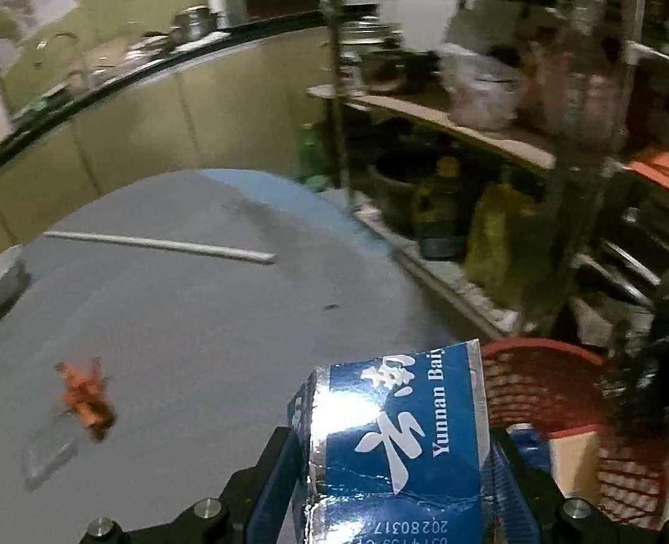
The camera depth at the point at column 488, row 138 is 23.6 inches.
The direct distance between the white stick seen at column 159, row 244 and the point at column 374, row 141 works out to 35.9 inches.
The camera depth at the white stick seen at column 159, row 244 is 17.5 inches.
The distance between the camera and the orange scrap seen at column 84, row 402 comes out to 10.1 inches.
